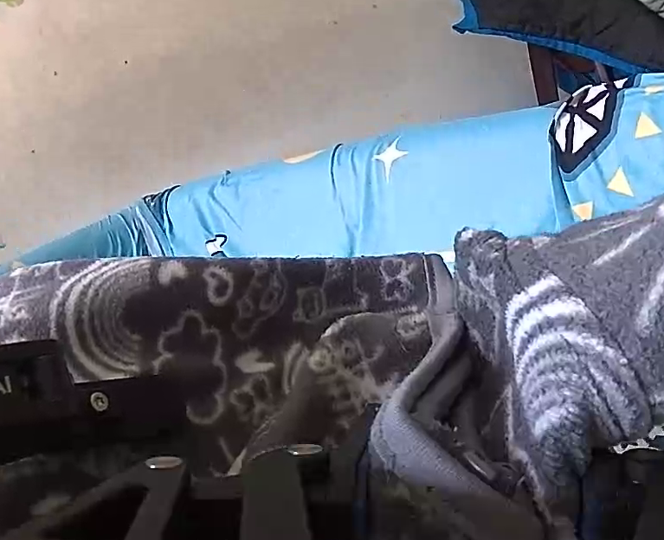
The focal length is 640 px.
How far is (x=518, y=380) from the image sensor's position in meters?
0.108

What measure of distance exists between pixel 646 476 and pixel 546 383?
0.024 m

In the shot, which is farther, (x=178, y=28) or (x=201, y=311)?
(x=178, y=28)

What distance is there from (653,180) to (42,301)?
1.229 feet

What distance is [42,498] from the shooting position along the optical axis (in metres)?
0.160

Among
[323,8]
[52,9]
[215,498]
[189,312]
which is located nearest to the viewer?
[215,498]

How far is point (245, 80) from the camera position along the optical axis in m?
1.470

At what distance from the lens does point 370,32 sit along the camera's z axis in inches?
62.73

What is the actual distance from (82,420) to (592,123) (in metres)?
0.402

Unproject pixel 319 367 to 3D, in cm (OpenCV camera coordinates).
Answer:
(-0.3, 2.4, 16.0)

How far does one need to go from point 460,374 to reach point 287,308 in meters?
0.091

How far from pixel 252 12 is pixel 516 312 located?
150.1 cm

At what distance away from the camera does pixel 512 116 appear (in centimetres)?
49.7

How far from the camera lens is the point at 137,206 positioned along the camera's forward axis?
971 mm

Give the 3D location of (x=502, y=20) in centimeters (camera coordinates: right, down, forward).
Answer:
(37.8, -58.5, 138.7)

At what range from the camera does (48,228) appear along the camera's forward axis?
130.5 centimetres

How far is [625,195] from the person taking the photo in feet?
1.353

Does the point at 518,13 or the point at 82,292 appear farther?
the point at 518,13

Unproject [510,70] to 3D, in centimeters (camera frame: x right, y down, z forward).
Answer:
(50.8, -59.1, 178.3)

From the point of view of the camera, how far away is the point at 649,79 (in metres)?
0.417

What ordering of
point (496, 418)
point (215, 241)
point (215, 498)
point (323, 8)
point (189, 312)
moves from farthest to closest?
point (323, 8), point (215, 241), point (189, 312), point (496, 418), point (215, 498)

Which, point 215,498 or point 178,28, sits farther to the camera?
point 178,28

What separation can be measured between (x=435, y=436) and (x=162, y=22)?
1.454 metres
